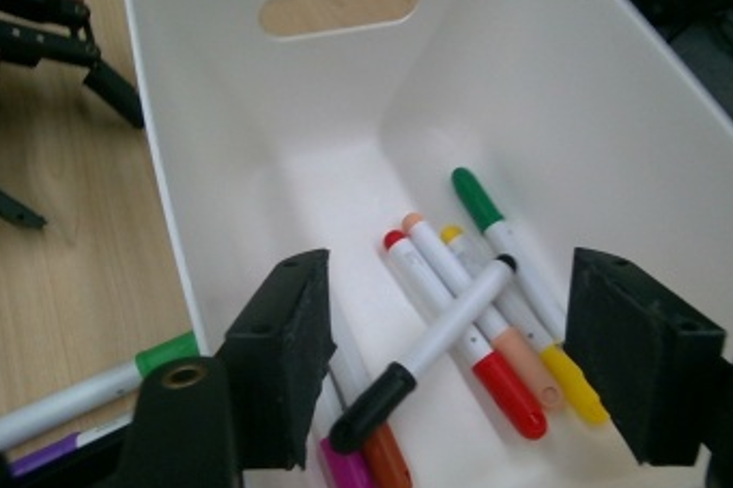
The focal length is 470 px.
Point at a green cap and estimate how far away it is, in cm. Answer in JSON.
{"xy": [478, 203], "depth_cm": 29.0}
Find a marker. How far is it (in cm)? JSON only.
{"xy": [504, 336], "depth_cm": 25.0}
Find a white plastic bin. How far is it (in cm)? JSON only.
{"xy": [314, 130], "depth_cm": 29.3}
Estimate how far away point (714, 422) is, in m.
0.072
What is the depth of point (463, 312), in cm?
25.7
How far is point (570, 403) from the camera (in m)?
0.247
